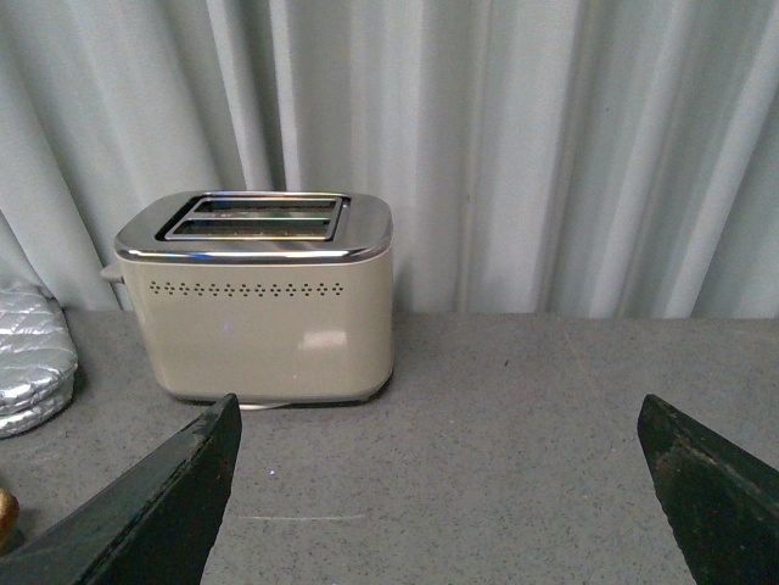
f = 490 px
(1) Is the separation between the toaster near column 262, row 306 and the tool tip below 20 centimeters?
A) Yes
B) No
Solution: B
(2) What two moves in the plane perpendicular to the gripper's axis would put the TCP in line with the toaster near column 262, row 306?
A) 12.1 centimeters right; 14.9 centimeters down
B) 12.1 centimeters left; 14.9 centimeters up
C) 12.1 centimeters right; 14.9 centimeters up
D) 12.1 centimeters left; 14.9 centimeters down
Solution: D
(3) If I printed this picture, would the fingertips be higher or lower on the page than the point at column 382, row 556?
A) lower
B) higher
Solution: B
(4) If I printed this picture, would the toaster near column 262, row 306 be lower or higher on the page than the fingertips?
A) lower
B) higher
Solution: B
